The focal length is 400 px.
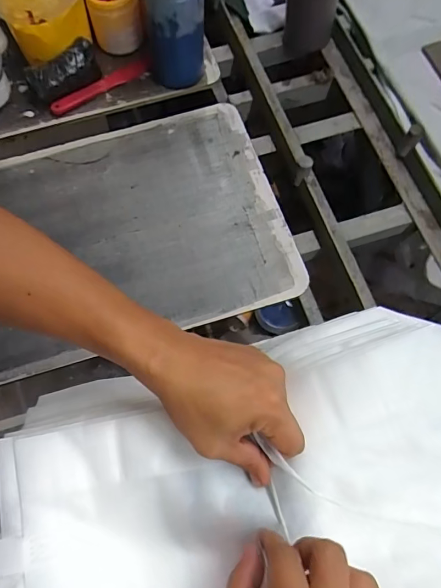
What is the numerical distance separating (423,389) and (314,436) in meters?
0.08

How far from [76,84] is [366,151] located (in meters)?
1.03

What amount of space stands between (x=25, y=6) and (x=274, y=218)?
0.52 metres

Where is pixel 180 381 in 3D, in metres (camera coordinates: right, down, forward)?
(-0.028, 0.061, 0.270)

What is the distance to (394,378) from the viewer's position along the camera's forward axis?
0.29 metres

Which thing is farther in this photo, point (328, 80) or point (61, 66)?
point (328, 80)

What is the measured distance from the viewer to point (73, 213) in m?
0.69

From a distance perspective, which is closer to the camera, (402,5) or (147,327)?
(147,327)

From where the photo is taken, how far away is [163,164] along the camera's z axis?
0.73 metres

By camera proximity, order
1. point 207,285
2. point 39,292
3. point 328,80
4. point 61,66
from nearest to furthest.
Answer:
point 39,292, point 207,285, point 61,66, point 328,80

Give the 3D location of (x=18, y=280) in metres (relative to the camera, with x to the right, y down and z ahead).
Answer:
(-0.144, -0.009, 0.278)

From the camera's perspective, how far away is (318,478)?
292 mm

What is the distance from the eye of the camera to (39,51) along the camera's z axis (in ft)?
2.50

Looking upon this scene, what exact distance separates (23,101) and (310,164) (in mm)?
545

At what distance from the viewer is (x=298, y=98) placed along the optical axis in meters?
0.86

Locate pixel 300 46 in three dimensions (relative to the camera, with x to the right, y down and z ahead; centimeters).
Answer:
(15.8, -49.5, 86.6)

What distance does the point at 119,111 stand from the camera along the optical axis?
2.580 feet

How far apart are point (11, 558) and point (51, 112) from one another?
0.74 m

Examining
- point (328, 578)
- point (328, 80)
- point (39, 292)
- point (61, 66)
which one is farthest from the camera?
point (328, 80)

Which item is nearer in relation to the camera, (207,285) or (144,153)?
(207,285)

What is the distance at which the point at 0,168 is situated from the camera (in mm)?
724

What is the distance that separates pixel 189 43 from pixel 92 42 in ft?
0.64

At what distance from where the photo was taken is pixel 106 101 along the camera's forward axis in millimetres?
787
